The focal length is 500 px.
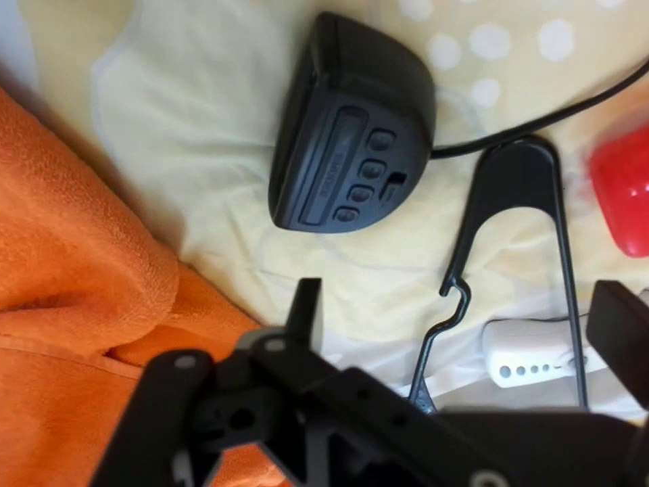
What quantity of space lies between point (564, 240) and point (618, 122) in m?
0.075

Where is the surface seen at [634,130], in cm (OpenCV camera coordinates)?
(15.1, -5.5, 23.1)

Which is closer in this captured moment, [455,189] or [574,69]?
[574,69]

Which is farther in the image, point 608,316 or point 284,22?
point 284,22

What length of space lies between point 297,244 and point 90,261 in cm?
11.2

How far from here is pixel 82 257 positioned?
27.7 cm

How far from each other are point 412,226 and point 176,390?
198 millimetres

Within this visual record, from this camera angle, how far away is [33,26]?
0.210 metres

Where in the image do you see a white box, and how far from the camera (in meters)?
(533,352), 0.347 meters

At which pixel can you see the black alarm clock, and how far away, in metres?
(357, 149), 0.205 metres

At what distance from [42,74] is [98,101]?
2.4 cm

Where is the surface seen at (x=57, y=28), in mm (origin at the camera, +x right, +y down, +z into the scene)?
(-107, -87, 210)

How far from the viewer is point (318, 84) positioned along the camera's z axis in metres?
0.188

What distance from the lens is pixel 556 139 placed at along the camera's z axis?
23.8 centimetres

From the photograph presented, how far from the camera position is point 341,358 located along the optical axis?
14.78 inches

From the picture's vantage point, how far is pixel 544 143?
23.7cm

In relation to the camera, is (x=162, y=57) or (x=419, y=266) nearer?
(x=162, y=57)

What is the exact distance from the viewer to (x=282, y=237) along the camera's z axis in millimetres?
291

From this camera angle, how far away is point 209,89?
0.225 m

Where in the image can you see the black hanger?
(513, 176)
